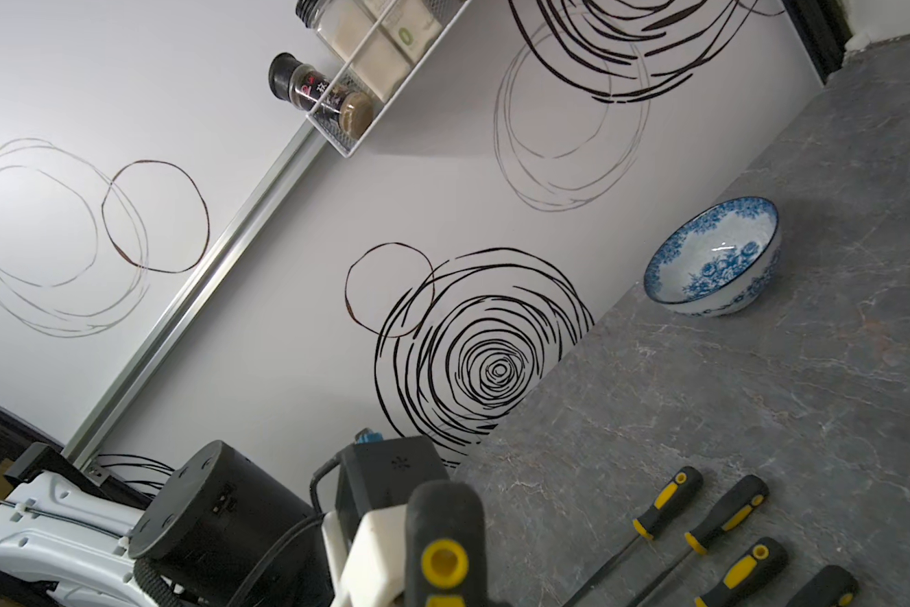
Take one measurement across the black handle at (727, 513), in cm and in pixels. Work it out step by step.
Real span ≈ 6.1 cm
Opposite edges: (691, 547), (762, 481)
Span in the image = √((762 − 691)² + (547 − 481)²) = 97 px
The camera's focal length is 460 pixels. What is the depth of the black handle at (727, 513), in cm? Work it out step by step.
Depth = focal length × real span / span in the image = 460 × 6.1 / 97 = 28.9 cm
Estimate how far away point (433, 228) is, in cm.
58.5
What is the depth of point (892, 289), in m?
0.328
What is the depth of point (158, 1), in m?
0.465
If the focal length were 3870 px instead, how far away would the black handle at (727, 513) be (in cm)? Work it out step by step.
Depth = focal length × real span / span in the image = 3870 × 6.1 / 97 = 243.4 cm
